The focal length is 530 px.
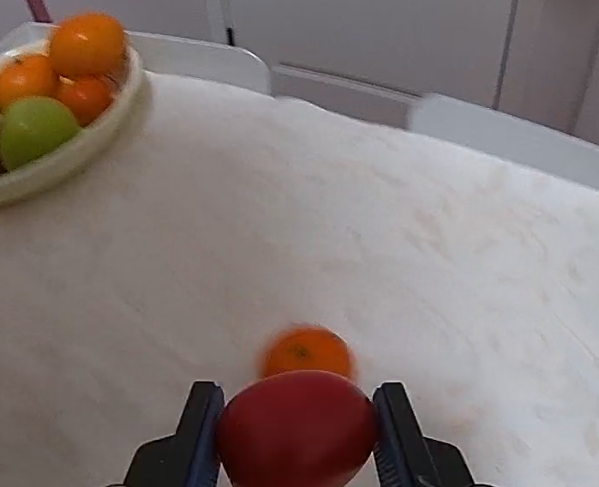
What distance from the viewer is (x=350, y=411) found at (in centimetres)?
10.7

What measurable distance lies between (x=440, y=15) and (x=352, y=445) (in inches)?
46.01

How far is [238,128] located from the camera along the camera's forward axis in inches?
13.32

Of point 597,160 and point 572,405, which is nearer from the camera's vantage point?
point 572,405

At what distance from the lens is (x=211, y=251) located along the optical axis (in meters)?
0.270

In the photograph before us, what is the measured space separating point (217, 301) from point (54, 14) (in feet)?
3.078

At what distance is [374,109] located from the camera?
1372 millimetres

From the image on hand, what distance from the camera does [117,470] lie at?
19.3cm

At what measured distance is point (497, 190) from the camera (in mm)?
290

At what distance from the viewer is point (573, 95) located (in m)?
1.049

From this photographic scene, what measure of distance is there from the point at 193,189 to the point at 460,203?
0.153 meters

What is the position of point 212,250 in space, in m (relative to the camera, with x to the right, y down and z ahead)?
(-0.045, 0.004, 0.270)

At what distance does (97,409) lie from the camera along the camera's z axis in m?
0.211

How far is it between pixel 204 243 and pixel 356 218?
3.24 inches

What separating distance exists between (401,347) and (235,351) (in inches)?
2.92

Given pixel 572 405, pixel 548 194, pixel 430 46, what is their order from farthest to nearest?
pixel 430 46, pixel 548 194, pixel 572 405

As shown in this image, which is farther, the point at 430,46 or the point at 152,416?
the point at 430,46

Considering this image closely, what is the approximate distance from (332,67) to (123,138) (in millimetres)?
1090

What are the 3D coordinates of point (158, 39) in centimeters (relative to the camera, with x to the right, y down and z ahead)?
(-10.5, -15.4, 36.5)

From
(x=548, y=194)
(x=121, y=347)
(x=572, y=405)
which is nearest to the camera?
(x=572, y=405)

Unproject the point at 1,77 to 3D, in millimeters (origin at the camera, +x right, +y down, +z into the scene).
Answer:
(-222, -126, 333)

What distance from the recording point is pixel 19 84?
332 millimetres

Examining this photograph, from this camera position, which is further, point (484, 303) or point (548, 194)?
point (548, 194)
